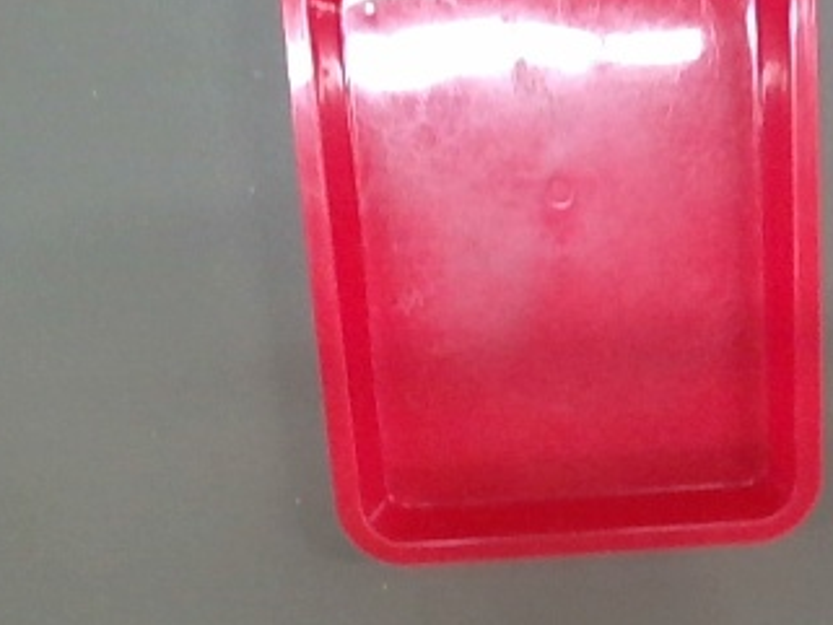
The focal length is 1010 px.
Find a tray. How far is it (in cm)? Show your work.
Position in the image: (559, 258)
Edge pixels: (307, 247), (817, 216)
Apparent size = sqrt((817 - 307)**2 + (247 - 216)**2) = 511 px
True size ~ 26.1 cm
Distance from the camera = focal length * true size / apparent size = 1010 * 26.1 / 511 = 51.6 cm
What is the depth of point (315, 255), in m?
0.513
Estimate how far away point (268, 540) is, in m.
0.578
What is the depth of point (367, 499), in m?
0.546
